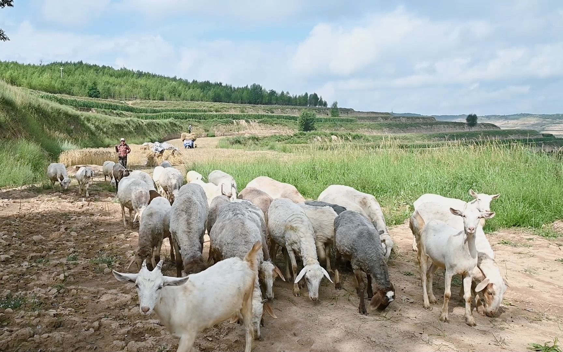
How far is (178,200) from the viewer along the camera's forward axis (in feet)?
19.6

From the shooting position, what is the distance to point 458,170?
11.2 meters

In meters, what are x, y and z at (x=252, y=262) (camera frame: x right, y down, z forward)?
(-0.30, 0.89, 3.93)

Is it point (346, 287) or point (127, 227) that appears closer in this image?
point (346, 287)

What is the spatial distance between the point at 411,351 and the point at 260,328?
158cm

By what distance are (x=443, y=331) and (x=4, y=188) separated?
42.9ft

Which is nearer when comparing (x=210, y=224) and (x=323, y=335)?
(x=323, y=335)

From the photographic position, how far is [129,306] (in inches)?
188

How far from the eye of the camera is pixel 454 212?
14.8ft

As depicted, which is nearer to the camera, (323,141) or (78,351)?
(78,351)

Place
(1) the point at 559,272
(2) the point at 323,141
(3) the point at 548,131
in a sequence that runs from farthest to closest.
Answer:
(3) the point at 548,131 → (2) the point at 323,141 → (1) the point at 559,272

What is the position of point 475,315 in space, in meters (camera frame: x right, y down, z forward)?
(2.39, 1.73, 4.72)

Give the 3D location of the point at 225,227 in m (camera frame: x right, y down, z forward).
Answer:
(-0.74, 0.69, 5.10)

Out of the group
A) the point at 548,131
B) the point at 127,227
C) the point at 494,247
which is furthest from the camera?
the point at 548,131

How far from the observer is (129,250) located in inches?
275

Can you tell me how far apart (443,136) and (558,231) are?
36.5 m

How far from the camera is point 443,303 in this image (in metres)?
4.63

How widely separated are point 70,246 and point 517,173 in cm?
1069

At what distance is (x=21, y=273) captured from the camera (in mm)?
5645

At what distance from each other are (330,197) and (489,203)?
10.5 ft

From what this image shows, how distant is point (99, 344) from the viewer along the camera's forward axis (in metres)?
3.90

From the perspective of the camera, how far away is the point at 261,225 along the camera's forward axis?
5605 mm

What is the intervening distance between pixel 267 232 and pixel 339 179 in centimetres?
601
